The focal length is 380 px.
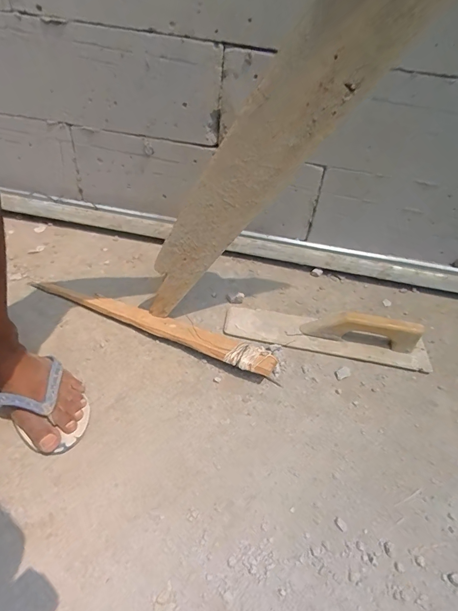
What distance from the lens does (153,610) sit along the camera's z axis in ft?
1.33

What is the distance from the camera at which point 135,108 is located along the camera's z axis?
0.85 metres

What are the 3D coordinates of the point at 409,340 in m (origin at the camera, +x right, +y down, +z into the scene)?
(0.324, 0.063, 0.681)

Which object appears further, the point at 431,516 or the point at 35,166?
the point at 35,166

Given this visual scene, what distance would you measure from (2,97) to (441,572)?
3.963 feet

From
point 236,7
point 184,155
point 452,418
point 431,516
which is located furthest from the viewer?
point 184,155

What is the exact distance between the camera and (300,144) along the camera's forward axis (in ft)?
1.64

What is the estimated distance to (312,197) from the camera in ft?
3.01

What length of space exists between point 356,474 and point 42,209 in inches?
34.70

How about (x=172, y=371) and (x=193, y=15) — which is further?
(x=193, y=15)

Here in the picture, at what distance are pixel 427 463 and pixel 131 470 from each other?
42.7 centimetres

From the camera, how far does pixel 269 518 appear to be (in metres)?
0.48

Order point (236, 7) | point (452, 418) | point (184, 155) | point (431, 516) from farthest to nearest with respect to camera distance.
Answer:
1. point (184, 155)
2. point (236, 7)
3. point (452, 418)
4. point (431, 516)

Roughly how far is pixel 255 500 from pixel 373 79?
53.6 cm

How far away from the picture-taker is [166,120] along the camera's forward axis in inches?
33.72

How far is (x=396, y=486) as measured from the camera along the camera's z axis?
538mm

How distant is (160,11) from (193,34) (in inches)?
2.82

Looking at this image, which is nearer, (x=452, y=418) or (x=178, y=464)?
(x=178, y=464)

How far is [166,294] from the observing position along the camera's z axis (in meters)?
0.69

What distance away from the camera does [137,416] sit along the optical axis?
0.58 metres

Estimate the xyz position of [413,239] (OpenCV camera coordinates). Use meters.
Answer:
(0.456, -0.163, 0.935)

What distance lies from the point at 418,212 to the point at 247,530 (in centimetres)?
74.3

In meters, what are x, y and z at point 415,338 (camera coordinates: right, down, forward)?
(0.331, 0.058, 0.673)
